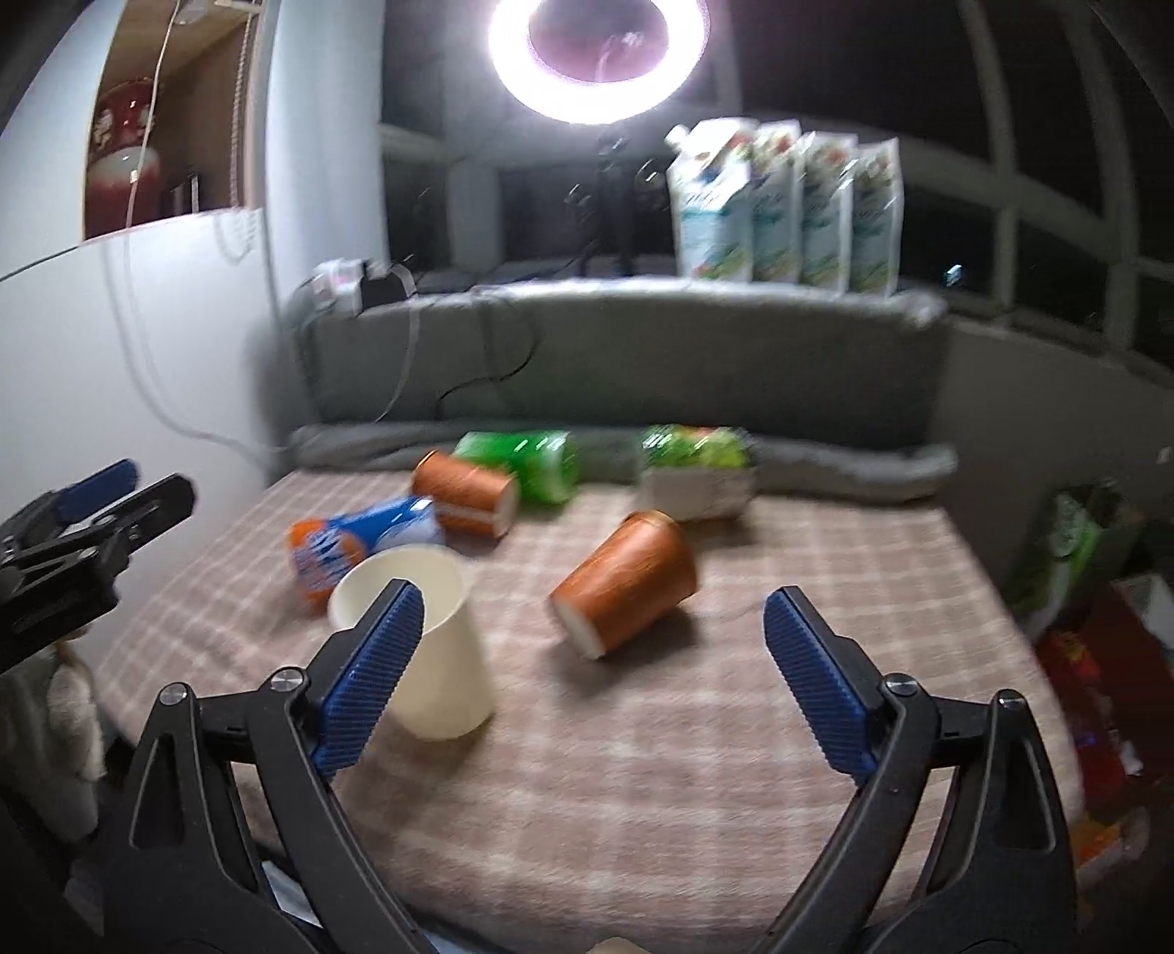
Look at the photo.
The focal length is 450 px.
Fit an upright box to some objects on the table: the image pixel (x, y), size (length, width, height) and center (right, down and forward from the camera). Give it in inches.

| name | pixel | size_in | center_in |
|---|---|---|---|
| brown paper cup | [646, 568] | [3.4, 1.9, 2.5] | [0.9, 3.0, 10.9] |

